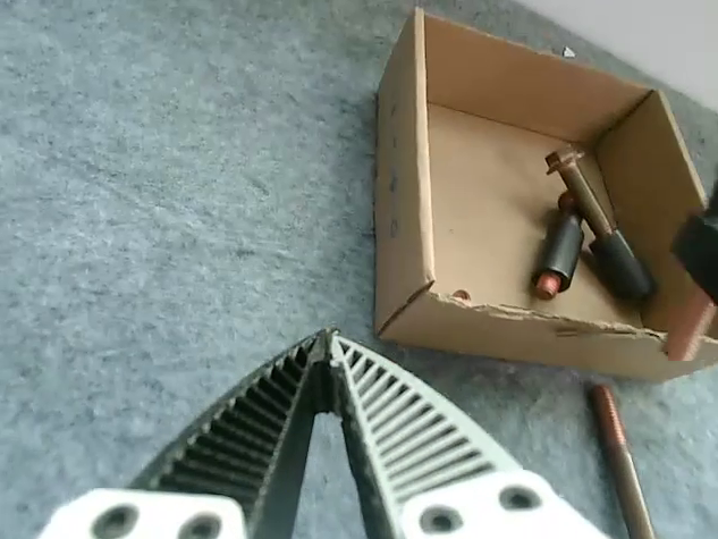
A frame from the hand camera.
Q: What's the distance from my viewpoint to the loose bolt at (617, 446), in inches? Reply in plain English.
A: The camera sees the loose bolt at (617, 446) at a depth of 8 inches.
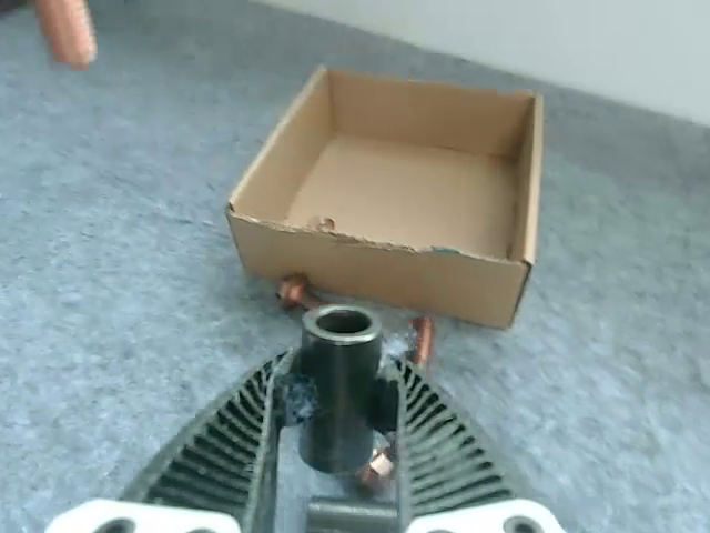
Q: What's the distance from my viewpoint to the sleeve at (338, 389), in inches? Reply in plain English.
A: The camera sees the sleeve at (338, 389) at a depth of 4 inches.
